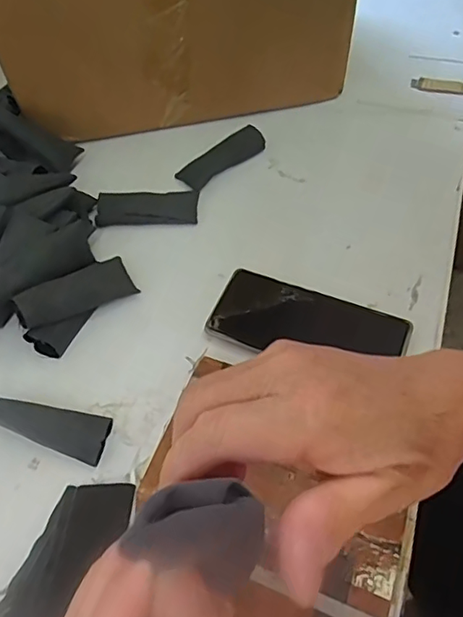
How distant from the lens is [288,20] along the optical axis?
2.261 feet

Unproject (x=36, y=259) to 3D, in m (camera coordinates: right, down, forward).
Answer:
(-0.172, -0.044, 0.463)

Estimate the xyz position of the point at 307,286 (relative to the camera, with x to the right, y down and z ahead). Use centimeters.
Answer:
(6.7, -2.0, 48.2)

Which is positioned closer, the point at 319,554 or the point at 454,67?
the point at 319,554

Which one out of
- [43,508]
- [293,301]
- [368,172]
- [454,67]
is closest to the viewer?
[43,508]

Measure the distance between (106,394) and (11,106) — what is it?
0.360 metres

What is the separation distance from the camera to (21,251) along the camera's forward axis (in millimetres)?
457

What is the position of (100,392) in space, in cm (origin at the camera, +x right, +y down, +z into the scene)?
(-10.9, 6.9, 44.5)

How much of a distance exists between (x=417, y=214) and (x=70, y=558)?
1.423 feet

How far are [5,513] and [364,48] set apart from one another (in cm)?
65.7

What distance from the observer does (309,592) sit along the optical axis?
0.158 metres

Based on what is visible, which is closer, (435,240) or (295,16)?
(435,240)

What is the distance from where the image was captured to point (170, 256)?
1.694 feet

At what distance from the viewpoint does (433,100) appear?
2.119 ft

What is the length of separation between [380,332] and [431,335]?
42 millimetres

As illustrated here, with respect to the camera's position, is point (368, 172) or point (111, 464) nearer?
point (111, 464)

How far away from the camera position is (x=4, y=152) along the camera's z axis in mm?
589

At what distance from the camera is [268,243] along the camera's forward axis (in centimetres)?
52.0

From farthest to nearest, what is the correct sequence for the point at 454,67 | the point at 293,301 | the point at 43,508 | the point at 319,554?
the point at 454,67, the point at 293,301, the point at 43,508, the point at 319,554

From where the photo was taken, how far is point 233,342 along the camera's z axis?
18.16 inches

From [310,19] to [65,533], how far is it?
0.644 meters

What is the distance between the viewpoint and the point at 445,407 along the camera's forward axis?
0.208 m

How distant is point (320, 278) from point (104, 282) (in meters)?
0.197
